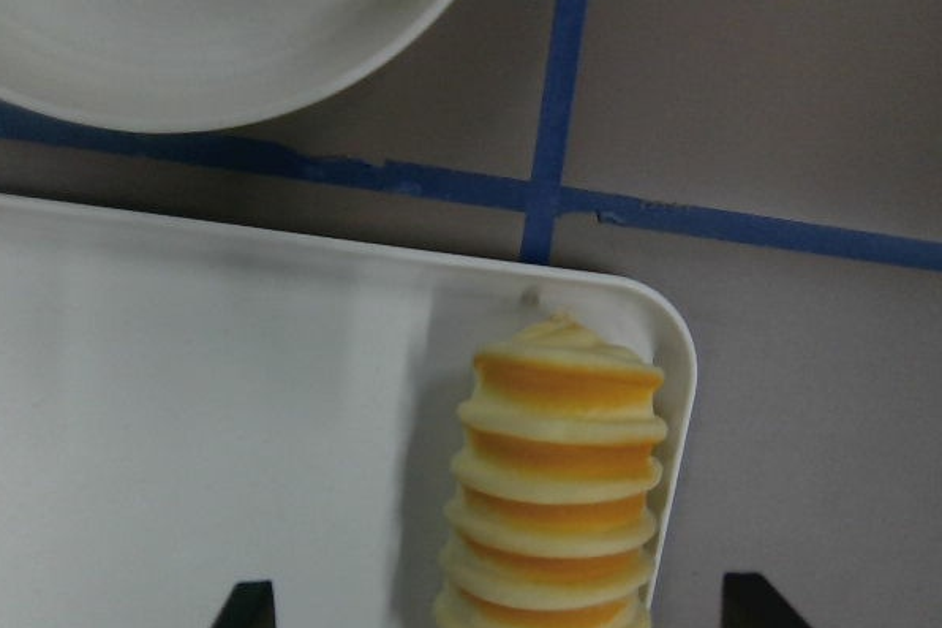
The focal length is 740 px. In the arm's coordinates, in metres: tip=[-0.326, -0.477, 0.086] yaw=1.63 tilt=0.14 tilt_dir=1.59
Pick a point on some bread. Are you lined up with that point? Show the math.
Bread: pixel (555, 537)
Spot straight below the gripper: (451, 499)
Error right in the image ≈ 0.027 m
Error up in the image ≈ -0.006 m
Image right, in the arm's axes = (cos(yaw), sin(yaw)) = (cos(1.63), sin(1.63)) = (-0.059, 0.998)
Image up, in the arm's axes = (-sin(yaw), cos(yaw)) = (-0.998, -0.059)
Move = error right × image right + error up × image up = 0.027 × (-0.059, 0.998) + (-0.006) × (-0.998, -0.059) = (0.004, 0.027) m
Target = tip + move = (-0.326, -0.477) + (0.004, 0.027) = (-0.322, -0.450) m
Distance to move = √(0.004² + 0.027²) = 0.027 m
Lined up (within 0.02 m)? 0.027 ≥ 0.02, so no
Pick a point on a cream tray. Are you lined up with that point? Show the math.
Cream tray: pixel (169, 426)
Spot straight below the gripper: (451, 499)
Error right in the image ≈ -0.084 m
Error up in the image ≈ 0.022 m
Image right, in the arm's axes = (cos(yaw), sin(yaw)) = (cos(1.63), sin(1.63)) = (-0.059, 0.998)
Image up, in the arm's axes = (-sin(yaw), cos(yaw)) = (-0.998, -0.059)
Move = error right × image right + error up × image up = -0.084 × (-0.059, 0.998) + 0.022 × (-0.998, -0.059) = (-0.017, -0.085) m
Target = tip + move = (-0.326, -0.477) + (-0.017, -0.085) = (-0.343, -0.562) m
Distance to move = √((-0.017)² + (-0.085)²) = 0.087 m
Lined up (within 0.02 m)? 0.087 ≥ 0.02, so no
